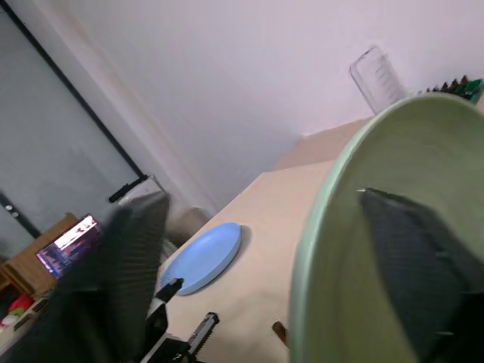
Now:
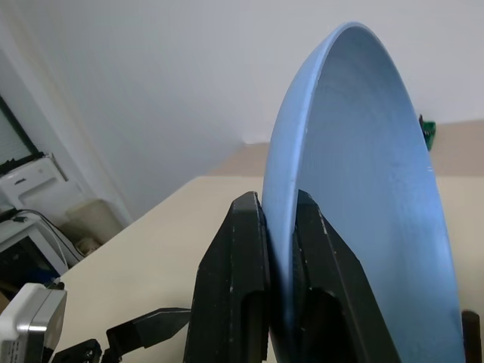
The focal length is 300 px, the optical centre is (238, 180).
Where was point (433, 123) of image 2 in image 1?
[480, 81]
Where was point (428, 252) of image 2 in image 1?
hidden
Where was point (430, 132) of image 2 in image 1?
[474, 91]
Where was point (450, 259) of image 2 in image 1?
hidden
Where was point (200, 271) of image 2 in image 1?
on the gripper
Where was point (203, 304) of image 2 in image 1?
on the gripper
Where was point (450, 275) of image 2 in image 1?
hidden
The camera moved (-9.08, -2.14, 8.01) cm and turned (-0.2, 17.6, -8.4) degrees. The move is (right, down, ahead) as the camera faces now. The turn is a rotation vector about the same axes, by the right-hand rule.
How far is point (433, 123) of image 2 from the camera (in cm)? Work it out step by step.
Same point in image 1: (480, 81)
Lens distortion: small
With the camera's turn undone = (480, 81) rotated by (0.2, -17.6, 8.4) degrees = (364, 121)
Parallax in x = 364 - 433 = -69 px
Pixels from centre = 364 - 238 = 126 px
Depth = (focal length × move right - pixels from centre × move ahead) / parallax = (300 × (-9.08) - 126 × 8.01) / (-69) = (-2724 - 1009.26) / (-69) = -3733.26 / (-69) = 54.1 cm
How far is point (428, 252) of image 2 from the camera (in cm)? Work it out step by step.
Same point in image 1: hidden, so can't triangulate
Depth ≈ 19.8 cm
